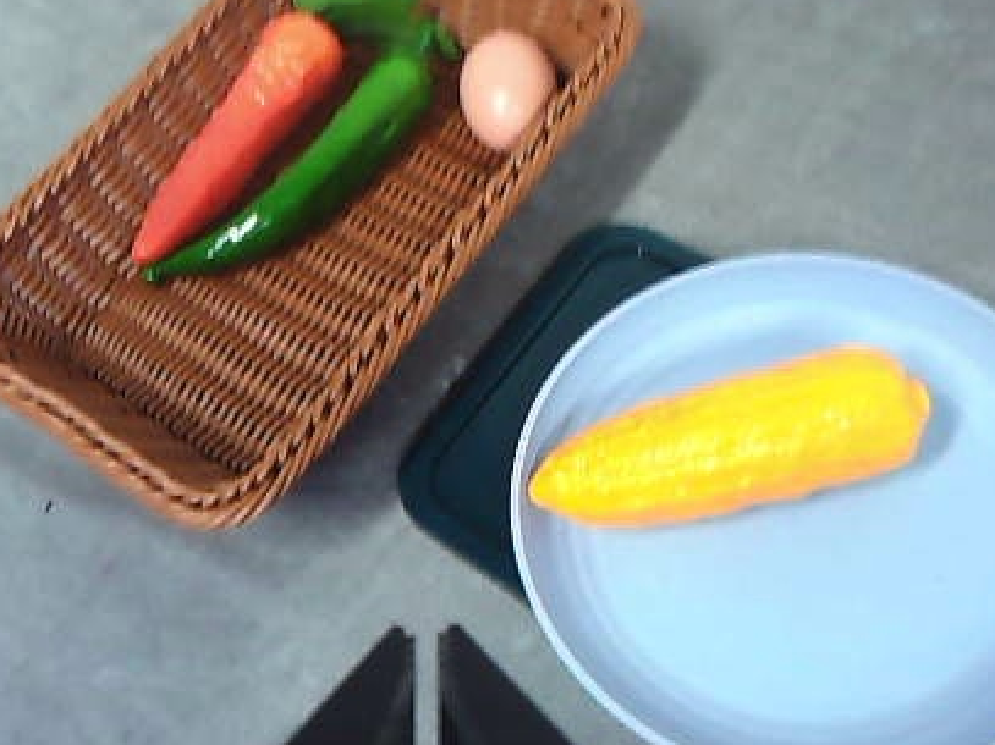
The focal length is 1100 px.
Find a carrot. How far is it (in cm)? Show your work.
Pixel: (243, 133)
Endpoints: (169, 253), (323, 21)
Size in pixels = √((323 - 169)² + (253 - 21)²) = 278 px
Physical size ≈ 13.1 cm
Distance = focal length × physical size / size in pixels = 1100 × 13.1 / 278 = 51.8 cm
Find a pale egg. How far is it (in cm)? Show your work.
Pixel: (504, 86)
Endpoints: (476, 134), (528, 38)
Size in pixels = √((528 - 476)² + (134 - 38)²) = 109 px
Physical size ≈ 5.0 cm
Distance = focal length × physical size / size in pixels = 1100 × 5.0 / 109 = 50.5 cm
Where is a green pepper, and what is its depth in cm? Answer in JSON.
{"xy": [316, 177], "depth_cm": 48.8}
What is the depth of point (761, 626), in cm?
38.5
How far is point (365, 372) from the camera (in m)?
0.408
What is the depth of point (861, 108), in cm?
49.2
